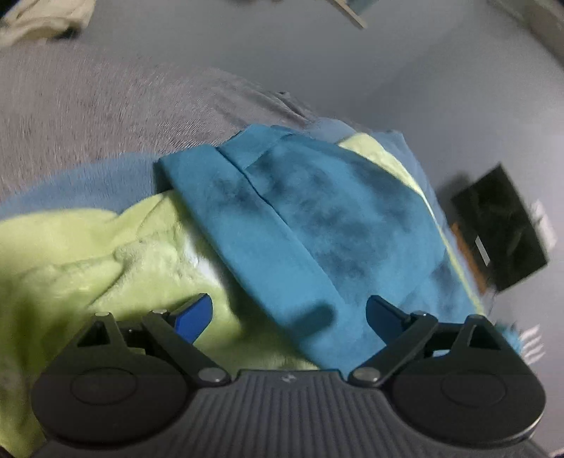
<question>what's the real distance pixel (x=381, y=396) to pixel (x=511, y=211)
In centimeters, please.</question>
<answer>Approx. 203.4 centimeters</answer>
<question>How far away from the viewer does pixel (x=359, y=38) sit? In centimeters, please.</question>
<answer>Approx. 145.2 centimeters</answer>
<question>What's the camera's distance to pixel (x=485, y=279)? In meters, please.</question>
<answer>Approx. 1.514 meters</answer>
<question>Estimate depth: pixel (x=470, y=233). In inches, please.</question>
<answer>Approx. 62.0 inches</answer>
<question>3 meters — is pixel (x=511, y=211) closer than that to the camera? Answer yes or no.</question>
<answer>Yes</answer>
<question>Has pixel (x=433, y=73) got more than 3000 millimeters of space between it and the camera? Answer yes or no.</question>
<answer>No</answer>
